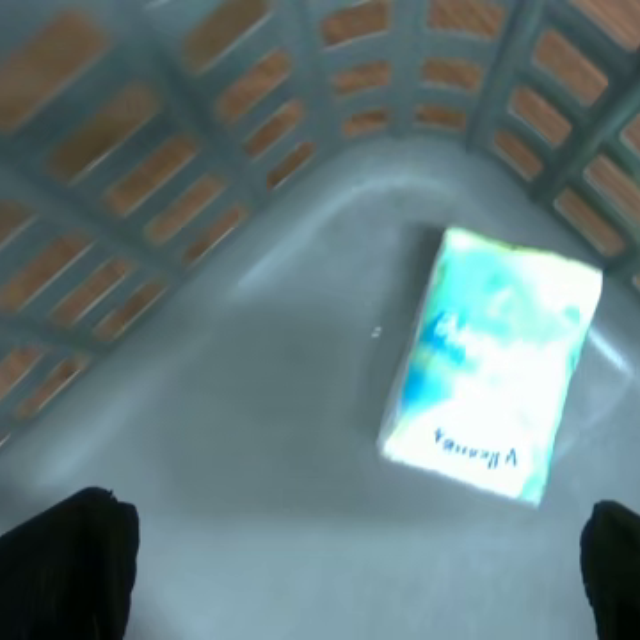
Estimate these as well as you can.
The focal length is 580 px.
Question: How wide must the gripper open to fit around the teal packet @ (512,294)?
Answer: 49mm

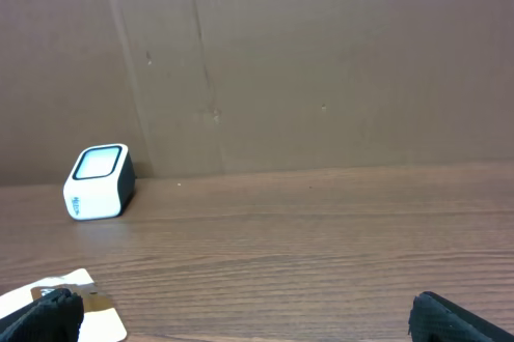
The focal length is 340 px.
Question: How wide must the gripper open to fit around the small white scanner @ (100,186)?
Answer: 118mm

